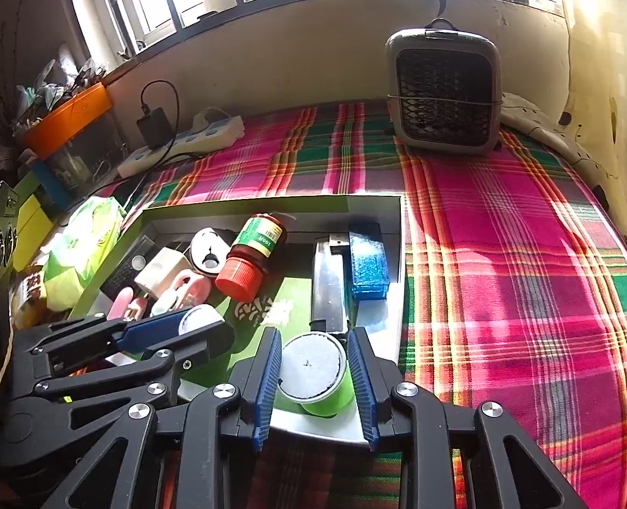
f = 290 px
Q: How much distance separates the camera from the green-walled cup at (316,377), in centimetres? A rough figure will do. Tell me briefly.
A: Looks like 11 centimeters.
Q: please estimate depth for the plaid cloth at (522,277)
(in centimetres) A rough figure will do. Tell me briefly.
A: The camera is 15 centimeters from the plaid cloth at (522,277).
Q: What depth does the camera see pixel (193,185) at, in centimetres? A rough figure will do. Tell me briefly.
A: Roughly 33 centimeters.
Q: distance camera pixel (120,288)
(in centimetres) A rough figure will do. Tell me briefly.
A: That's 20 centimeters.
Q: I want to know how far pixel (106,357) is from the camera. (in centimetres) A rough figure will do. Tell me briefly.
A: 13 centimeters or so.
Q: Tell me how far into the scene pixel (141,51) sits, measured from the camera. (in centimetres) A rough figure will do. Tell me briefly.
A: About 41 centimeters.
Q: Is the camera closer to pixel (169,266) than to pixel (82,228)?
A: yes
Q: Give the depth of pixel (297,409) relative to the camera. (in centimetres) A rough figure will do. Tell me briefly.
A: Pixel (297,409) sits about 13 centimeters away.
